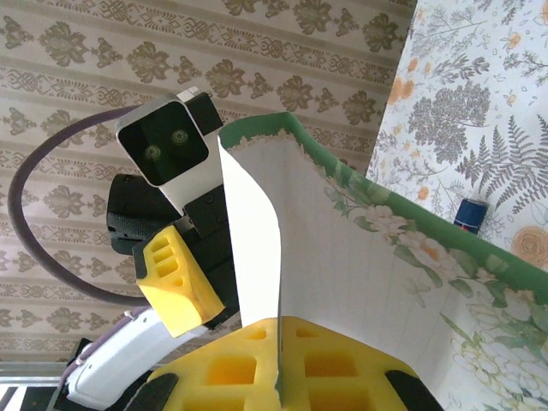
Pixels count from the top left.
Input: please estimate depth for the surface at <307, 51>
Measure in millimetres. Tell me briefly.
Output: That's 624mm.
Input: From the camera, how far is the surface at <46, 344> in millimetres? Tell me briefly.
Output: Around 750mm.
Input: From the camera, how far is the surface at <172, 72> in millimetres? Tell me briefly.
Output: It's 596mm away.
Input: Quick one: the surface at <160, 110> or the surface at <123, 326>, which is farther out from the camera? Tell me briefly.
Output: The surface at <123, 326>.
